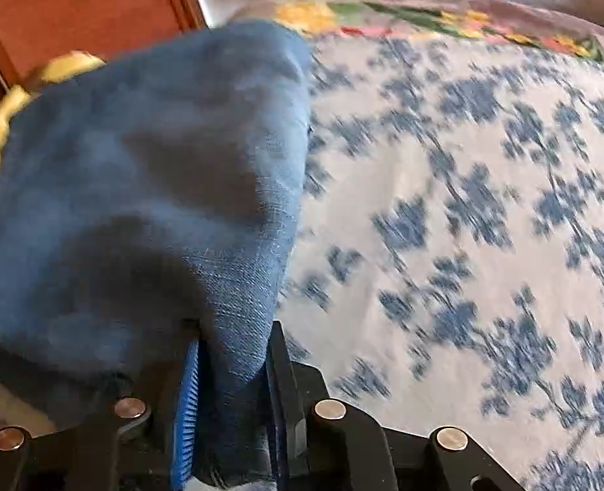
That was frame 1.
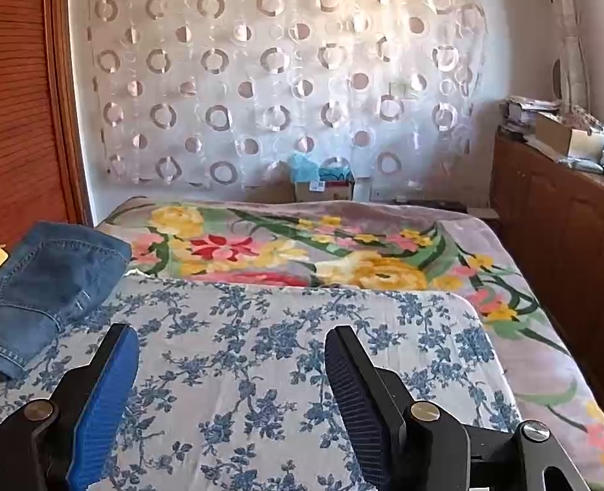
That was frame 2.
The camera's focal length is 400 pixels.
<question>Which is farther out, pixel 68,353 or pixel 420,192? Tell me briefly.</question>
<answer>Probably pixel 420,192.</answer>
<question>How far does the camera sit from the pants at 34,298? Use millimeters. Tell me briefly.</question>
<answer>About 428 mm from the camera.</answer>
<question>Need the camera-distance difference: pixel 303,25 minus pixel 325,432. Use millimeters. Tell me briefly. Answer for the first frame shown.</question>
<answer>1099 mm behind.</answer>
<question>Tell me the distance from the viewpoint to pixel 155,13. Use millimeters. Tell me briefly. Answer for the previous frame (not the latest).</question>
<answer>Close to 1111 mm.</answer>
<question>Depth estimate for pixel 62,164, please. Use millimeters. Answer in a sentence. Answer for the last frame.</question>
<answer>It's 1259 mm away.</answer>
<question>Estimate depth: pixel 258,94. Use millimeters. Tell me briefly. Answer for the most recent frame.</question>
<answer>Maybe 2081 mm.</answer>
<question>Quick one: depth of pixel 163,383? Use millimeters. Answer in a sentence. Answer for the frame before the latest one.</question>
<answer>That's 82 mm.</answer>
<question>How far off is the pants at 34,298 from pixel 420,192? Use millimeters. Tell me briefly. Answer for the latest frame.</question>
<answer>2104 mm</answer>
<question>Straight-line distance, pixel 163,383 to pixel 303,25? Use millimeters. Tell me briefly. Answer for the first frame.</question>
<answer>Close to 1302 mm.</answer>
